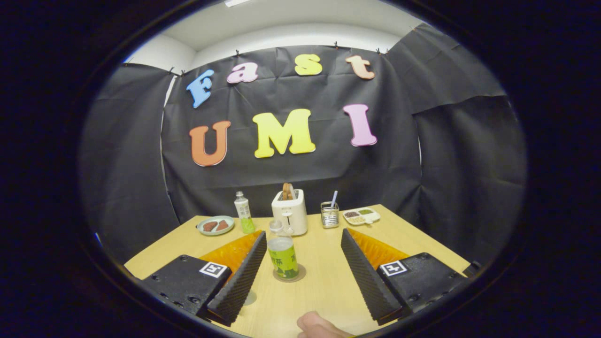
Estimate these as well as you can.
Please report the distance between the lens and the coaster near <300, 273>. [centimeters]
About 33.0 cm
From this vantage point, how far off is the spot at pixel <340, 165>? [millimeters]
About 815 mm
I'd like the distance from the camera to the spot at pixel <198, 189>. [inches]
About 30.8 in
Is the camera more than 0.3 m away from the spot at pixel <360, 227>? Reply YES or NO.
YES
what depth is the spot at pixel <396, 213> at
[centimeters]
About 85.7 cm
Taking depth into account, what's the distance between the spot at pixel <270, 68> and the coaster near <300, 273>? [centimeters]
About 120.9 cm
